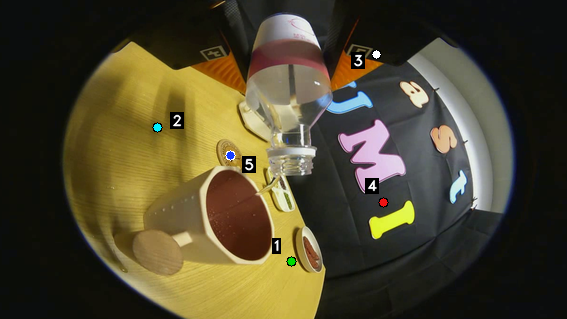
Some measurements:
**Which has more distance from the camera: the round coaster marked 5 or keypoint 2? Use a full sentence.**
Between the round coaster marked 5 and keypoint 2, the one that lies farther from the camera is the round coaster marked 5.

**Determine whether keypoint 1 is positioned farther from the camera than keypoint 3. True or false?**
True.

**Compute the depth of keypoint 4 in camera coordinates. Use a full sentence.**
Keypoint 4 lies at roughly 64.3 cm from the camera.

